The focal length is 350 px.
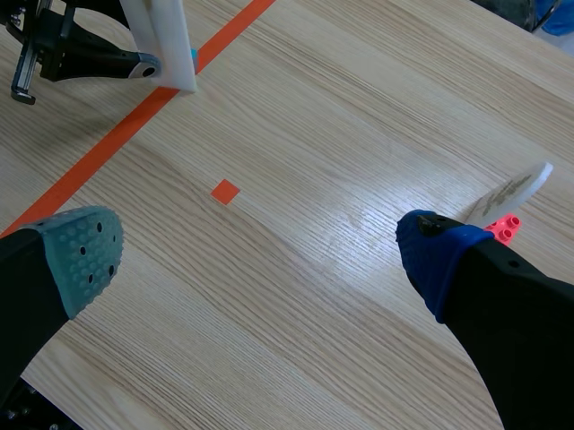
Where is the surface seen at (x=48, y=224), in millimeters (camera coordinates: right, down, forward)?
(-60, 3, 86)

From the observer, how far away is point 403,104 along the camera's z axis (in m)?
0.381

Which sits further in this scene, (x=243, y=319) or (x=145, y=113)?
(x=145, y=113)

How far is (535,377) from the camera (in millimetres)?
64

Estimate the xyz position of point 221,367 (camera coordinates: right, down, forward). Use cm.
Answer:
(-5.6, 12.2, 27.6)

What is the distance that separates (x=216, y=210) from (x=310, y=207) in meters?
0.087

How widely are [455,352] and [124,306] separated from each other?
280 millimetres

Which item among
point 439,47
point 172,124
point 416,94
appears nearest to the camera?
point 172,124

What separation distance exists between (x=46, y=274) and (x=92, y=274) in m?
0.017

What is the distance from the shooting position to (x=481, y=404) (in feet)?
0.934

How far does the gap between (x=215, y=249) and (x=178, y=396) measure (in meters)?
0.118

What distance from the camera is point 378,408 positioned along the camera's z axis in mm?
277

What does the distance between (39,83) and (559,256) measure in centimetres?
54.0

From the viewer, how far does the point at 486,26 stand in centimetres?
43.4

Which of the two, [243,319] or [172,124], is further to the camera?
[172,124]

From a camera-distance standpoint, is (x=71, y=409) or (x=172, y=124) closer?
(x=71, y=409)

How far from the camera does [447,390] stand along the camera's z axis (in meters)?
0.286

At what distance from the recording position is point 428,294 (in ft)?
0.324

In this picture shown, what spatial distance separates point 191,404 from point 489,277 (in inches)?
10.24

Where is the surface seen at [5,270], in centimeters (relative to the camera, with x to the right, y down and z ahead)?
(-6.0, 1.2, 7.2)

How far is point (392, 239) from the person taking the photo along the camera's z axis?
32.7cm

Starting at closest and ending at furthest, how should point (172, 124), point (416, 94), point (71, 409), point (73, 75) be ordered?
point (71, 409) < point (73, 75) < point (172, 124) < point (416, 94)

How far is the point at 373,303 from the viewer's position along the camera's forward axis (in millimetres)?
305
